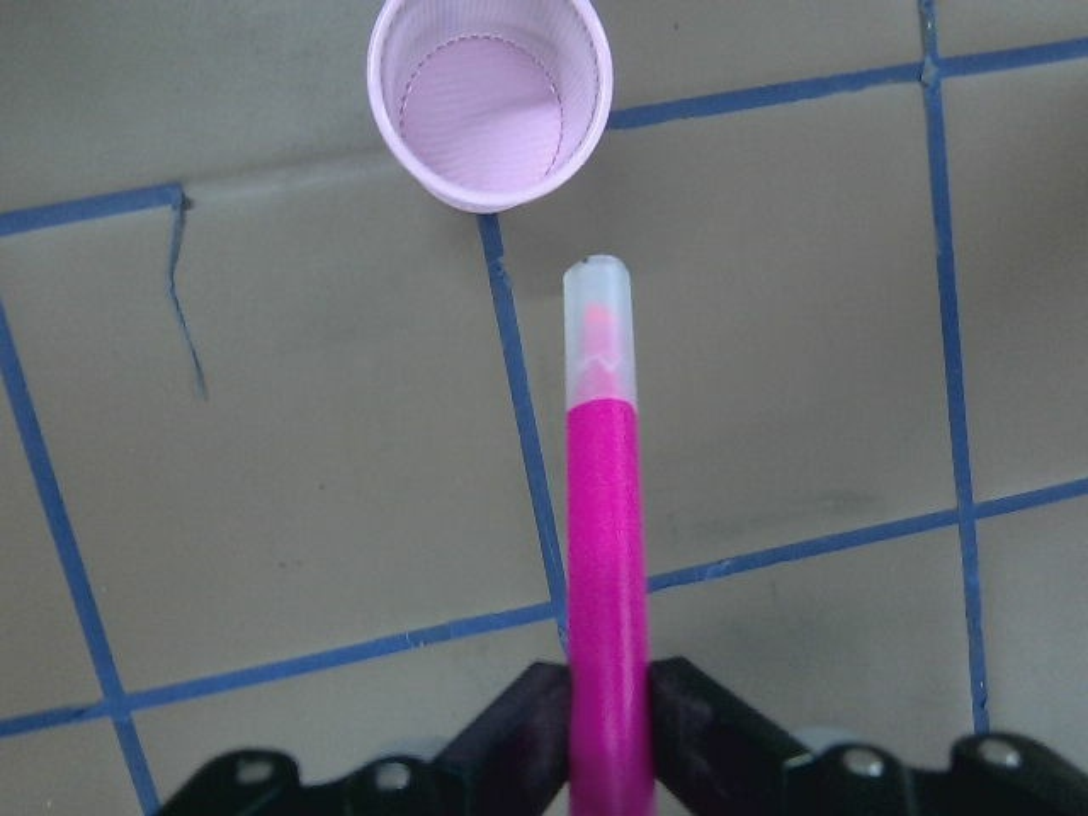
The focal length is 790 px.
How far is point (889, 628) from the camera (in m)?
0.462
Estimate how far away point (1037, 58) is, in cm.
41.2
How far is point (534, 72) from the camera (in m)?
0.374
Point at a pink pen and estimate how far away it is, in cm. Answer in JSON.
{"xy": [609, 653], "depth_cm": 14.4}
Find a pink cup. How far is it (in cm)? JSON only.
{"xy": [488, 89], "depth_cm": 37.5}
